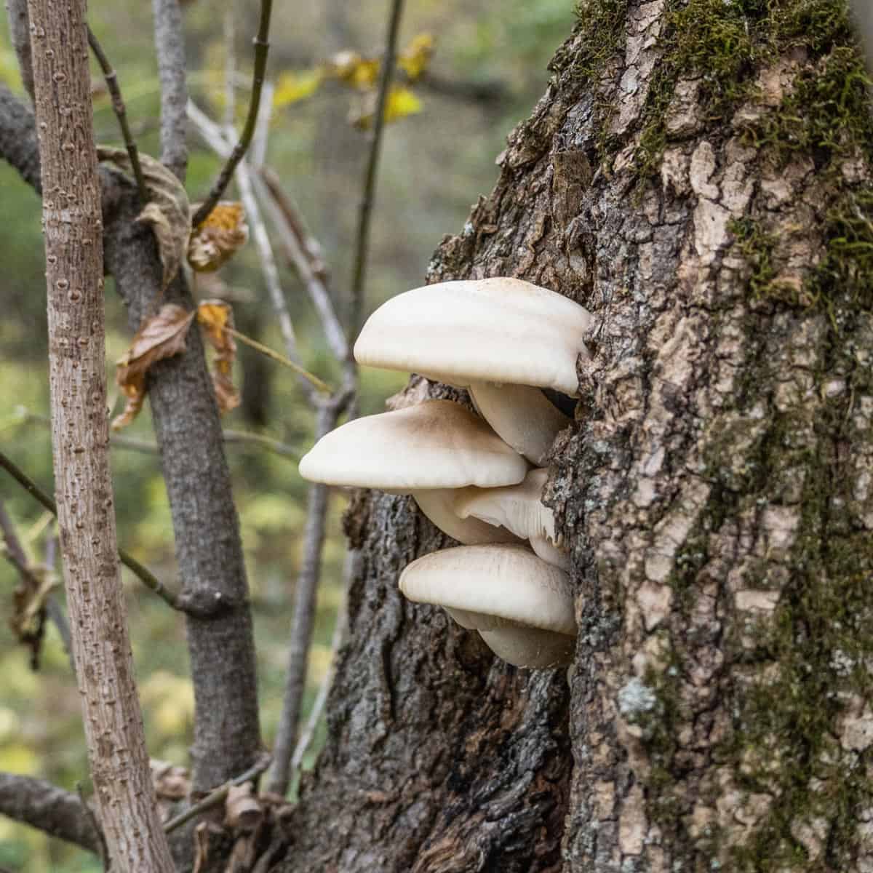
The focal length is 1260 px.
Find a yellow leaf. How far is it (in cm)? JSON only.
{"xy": [223, 348], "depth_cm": 67.0}
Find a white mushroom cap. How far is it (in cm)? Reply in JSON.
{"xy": [479, 333], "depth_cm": 48.4}
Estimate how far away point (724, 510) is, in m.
0.468
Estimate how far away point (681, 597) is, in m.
0.466
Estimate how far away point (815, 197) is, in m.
0.482
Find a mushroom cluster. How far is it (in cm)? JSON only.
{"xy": [476, 454], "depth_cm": 51.2}
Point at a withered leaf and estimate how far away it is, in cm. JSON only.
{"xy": [160, 209], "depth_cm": 62.5}
